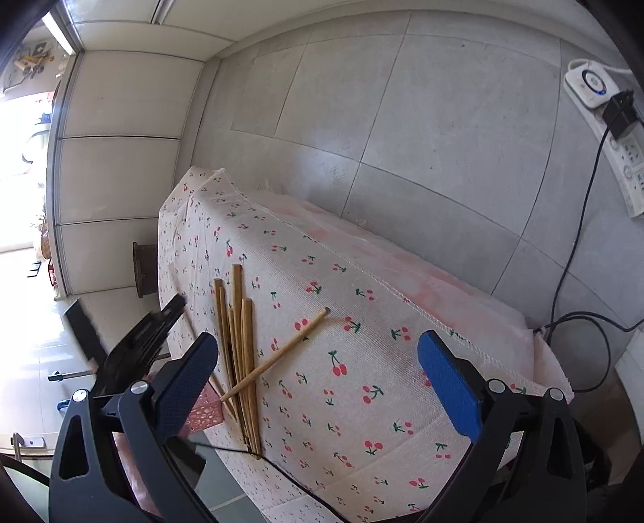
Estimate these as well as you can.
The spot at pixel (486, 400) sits 6 centimetres from the camera.
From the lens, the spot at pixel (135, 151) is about 80 centimetres away.
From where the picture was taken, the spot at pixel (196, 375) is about 8 centimetres away.
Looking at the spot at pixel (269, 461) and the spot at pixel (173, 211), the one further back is the spot at pixel (173, 211).
